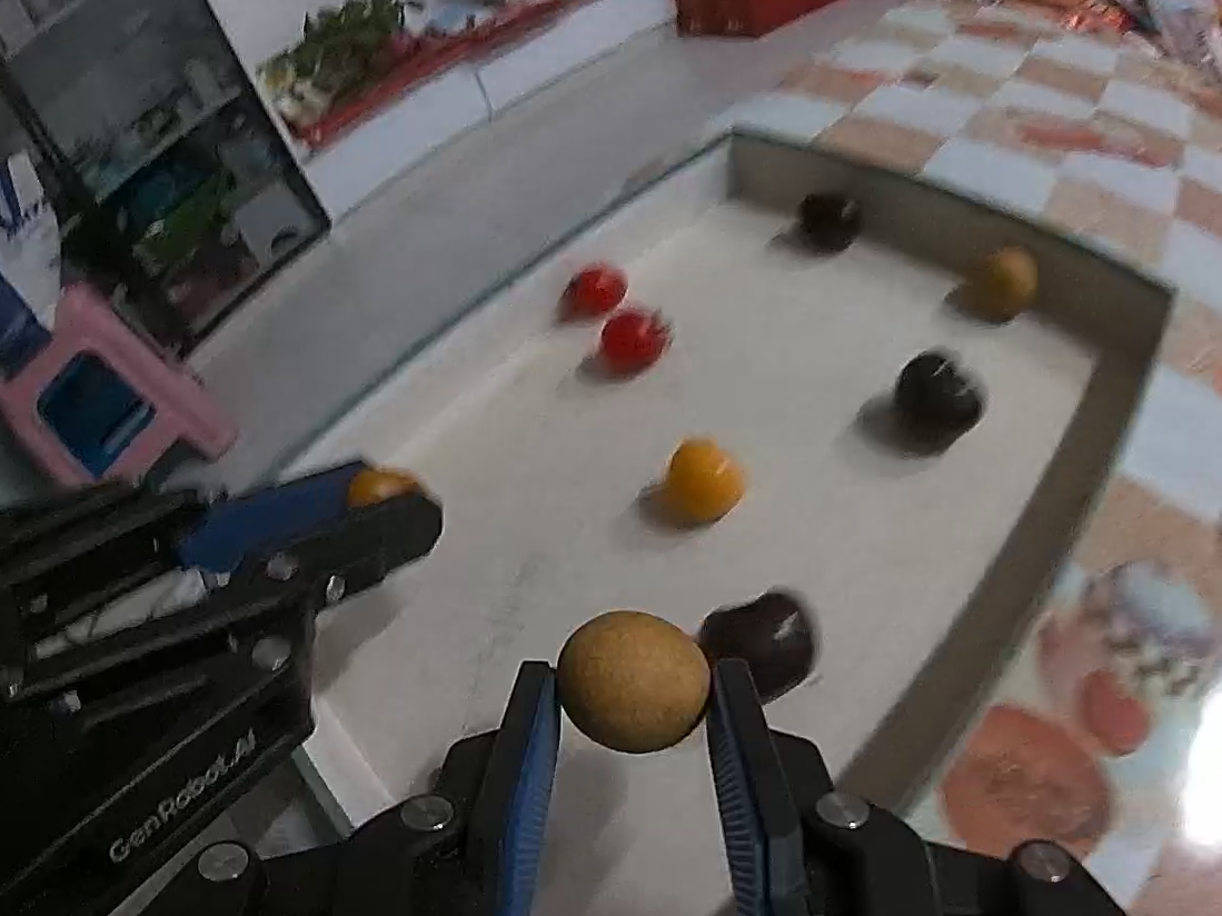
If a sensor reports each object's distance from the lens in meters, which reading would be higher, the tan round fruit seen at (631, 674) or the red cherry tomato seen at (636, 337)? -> the red cherry tomato
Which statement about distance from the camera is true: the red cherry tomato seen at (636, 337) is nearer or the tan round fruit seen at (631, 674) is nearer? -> the tan round fruit is nearer
